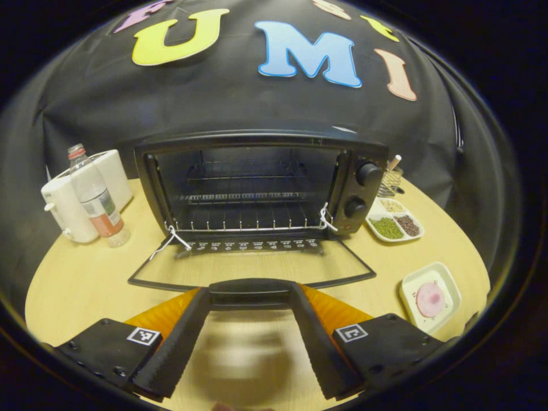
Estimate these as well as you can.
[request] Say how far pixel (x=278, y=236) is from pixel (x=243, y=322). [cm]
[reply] 17.5cm
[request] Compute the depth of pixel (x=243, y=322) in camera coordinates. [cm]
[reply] 18.2cm
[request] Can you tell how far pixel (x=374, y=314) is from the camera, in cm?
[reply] 18.9cm
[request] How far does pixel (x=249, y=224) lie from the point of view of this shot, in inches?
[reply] 12.4in
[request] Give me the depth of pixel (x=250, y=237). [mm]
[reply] 311mm
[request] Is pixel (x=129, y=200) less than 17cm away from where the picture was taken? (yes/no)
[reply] no
